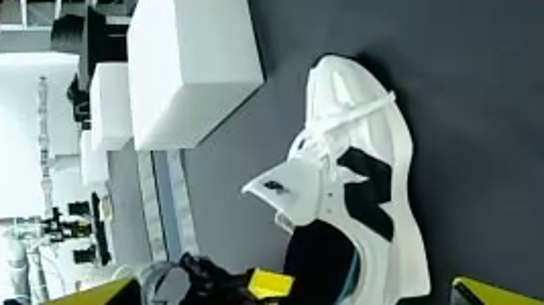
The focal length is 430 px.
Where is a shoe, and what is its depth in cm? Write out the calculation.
Position in the image: (341, 177)
Edges: (305, 123), (422, 295)
Size in the image = sqrt((422 - 305)**2 + (295 - 123)**2) = 208 px
True size ~ 21.3 cm
Distance = focal length * true size / size in the image = 430 * 21.3 / 208 = 44.0 cm
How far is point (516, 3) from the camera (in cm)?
31.6
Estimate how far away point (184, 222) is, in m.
1.095
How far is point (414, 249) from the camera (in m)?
0.402
